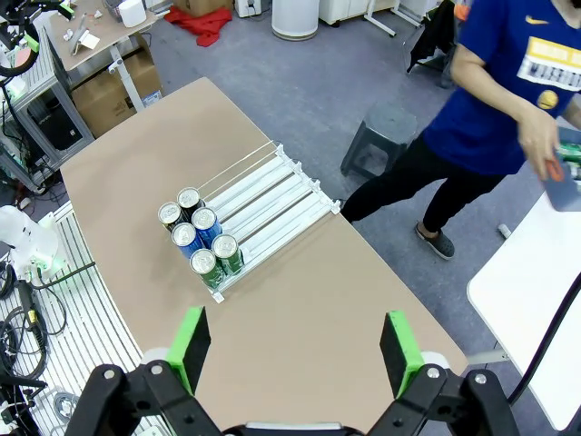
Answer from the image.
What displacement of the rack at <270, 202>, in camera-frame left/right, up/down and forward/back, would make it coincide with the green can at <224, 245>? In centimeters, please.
left by 8.1 centimetres, then down by 10.0 centimetres, then back by 19.3 centimetres
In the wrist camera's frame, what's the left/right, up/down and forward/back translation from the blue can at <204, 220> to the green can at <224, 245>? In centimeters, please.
right by 4.7 centimetres, then down by 5.1 centimetres, then back by 2.1 centimetres
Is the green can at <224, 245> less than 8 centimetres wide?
yes
